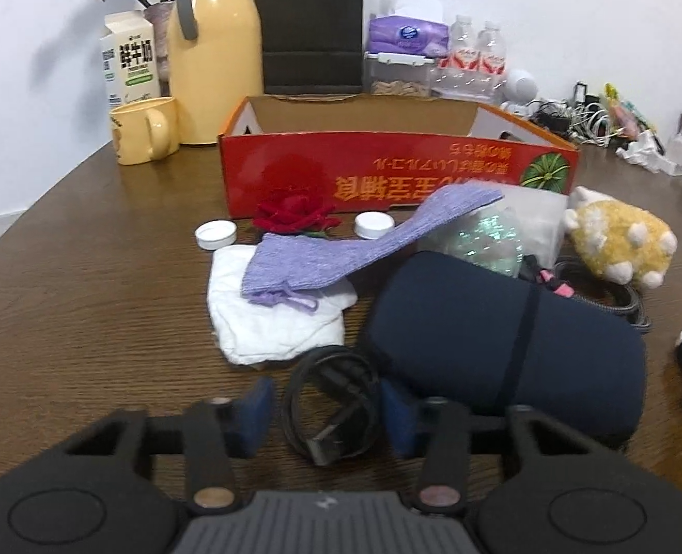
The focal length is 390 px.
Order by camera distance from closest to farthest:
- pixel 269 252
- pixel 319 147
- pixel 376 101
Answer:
pixel 269 252, pixel 319 147, pixel 376 101

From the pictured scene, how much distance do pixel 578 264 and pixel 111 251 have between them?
362 millimetres

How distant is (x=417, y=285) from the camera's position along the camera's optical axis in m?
0.181

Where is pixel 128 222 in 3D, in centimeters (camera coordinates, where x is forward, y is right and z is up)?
(31.2, -19.3, 5.1)

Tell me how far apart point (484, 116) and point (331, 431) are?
492 mm

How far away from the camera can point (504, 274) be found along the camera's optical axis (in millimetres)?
199

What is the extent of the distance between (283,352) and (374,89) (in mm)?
587

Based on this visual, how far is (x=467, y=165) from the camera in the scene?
0.999 feet

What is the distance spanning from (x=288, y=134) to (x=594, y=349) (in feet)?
0.792

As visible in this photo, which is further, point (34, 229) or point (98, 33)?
point (98, 33)

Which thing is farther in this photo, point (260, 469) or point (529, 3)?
point (529, 3)

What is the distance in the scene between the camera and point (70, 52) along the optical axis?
56.5cm

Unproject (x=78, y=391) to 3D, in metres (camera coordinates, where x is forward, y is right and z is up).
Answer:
(0.159, -0.135, -0.058)

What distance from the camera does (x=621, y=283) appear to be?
0.225m

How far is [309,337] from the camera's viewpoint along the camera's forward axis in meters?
0.176

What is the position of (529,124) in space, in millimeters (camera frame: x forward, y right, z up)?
(384, 218, 178)

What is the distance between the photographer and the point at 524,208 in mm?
238

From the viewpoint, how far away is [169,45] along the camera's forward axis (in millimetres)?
434

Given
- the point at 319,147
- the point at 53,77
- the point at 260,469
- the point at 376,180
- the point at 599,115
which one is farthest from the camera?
the point at 599,115

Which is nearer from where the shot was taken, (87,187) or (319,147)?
(319,147)

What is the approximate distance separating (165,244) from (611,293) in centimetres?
34.3

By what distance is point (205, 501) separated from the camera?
5.7cm

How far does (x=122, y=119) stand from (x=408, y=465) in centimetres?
50.2
